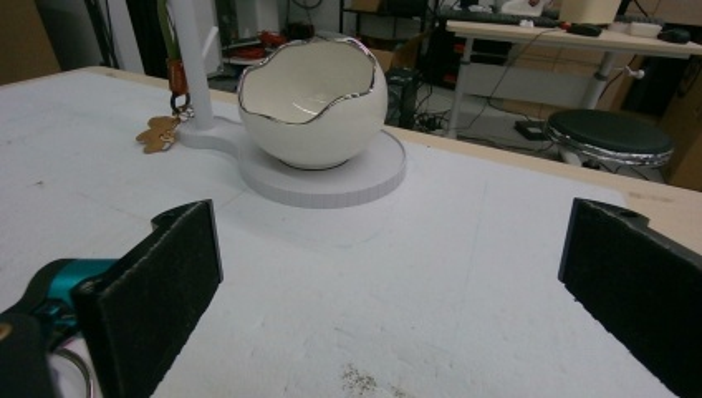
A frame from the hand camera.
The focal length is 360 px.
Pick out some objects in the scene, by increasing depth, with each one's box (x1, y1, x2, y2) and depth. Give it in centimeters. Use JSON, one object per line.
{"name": "wooden desk", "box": [0, 68, 702, 396], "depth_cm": 24.0}
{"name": "white stand", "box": [171, 0, 406, 209], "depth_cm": 32.9}
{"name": "white ceramic bowl", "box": [238, 38, 387, 169], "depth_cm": 36.9}
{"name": "gingerbread man keychain", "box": [136, 116, 180, 154], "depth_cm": 38.6}
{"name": "black round stool", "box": [545, 109, 672, 167], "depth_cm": 93.0}
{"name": "wooden desk", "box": [447, 22, 702, 138], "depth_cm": 175.4}
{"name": "cardboard box", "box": [359, 32, 430, 71], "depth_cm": 242.2}

